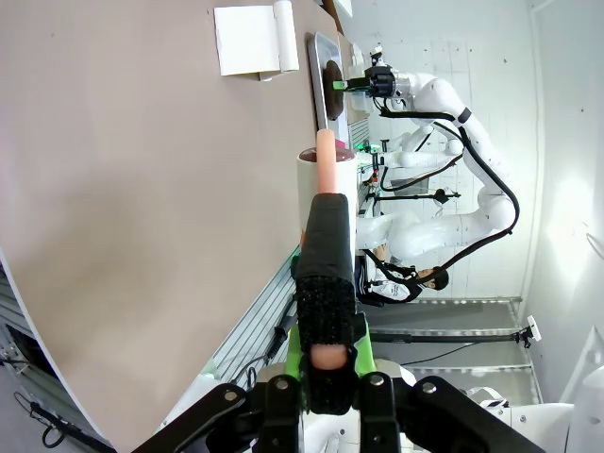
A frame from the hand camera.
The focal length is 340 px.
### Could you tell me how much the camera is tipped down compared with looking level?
20 deg

